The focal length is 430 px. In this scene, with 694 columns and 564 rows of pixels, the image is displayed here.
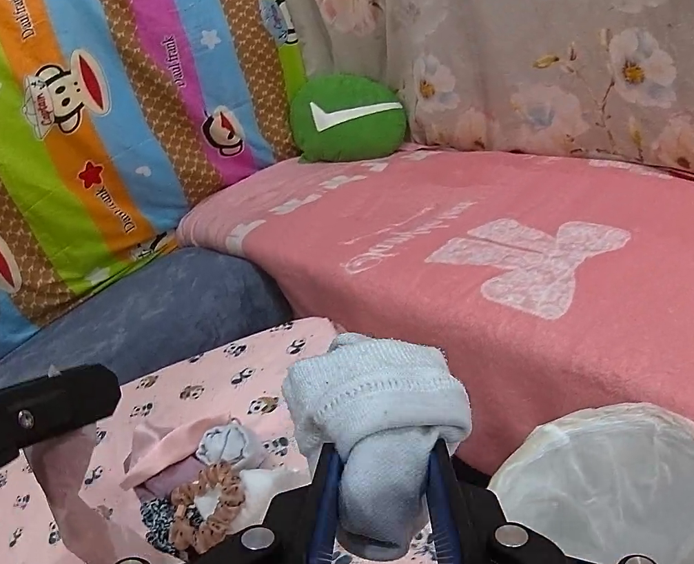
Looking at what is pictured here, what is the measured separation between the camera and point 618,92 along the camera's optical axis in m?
0.723

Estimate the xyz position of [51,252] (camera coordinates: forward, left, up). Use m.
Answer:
(0.865, 0.722, 0.104)

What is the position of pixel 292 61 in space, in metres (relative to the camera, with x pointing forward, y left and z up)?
(1.221, 0.182, 0.705)

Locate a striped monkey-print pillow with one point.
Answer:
(25, 119)

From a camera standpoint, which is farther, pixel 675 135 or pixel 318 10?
pixel 318 10

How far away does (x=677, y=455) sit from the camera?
272 millimetres

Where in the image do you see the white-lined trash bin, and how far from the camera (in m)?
(639, 511), 0.315 m

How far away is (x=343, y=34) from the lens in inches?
45.96

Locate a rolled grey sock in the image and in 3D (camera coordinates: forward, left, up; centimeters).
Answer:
[374,414], at (11.3, -0.7, -3.6)

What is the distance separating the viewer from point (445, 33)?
0.959 metres

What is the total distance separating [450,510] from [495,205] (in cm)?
69.6

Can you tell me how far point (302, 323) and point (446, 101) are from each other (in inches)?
32.25

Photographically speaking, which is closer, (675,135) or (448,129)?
(675,135)

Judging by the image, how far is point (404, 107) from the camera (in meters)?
1.242

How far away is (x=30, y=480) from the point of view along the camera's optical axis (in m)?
0.418

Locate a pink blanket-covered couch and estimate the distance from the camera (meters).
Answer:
(590, 305), 0.409 meters

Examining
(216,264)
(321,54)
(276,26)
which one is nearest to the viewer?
(216,264)

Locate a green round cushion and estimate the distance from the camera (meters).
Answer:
(347, 119), 1.223 meters

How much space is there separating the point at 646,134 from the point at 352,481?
974 mm

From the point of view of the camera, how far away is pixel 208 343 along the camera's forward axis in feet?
2.624

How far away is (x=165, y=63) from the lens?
938 millimetres

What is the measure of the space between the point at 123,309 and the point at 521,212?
2.702 feet
